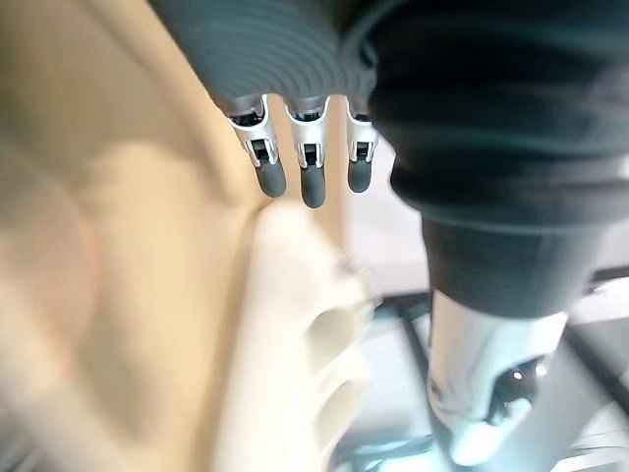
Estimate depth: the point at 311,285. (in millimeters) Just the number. 199
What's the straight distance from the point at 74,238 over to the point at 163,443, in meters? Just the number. 0.073
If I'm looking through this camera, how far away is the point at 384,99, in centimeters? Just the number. 5.7
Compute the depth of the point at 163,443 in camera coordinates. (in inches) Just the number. 3.6
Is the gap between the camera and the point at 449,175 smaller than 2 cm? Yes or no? No.
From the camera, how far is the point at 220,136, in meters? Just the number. 0.183
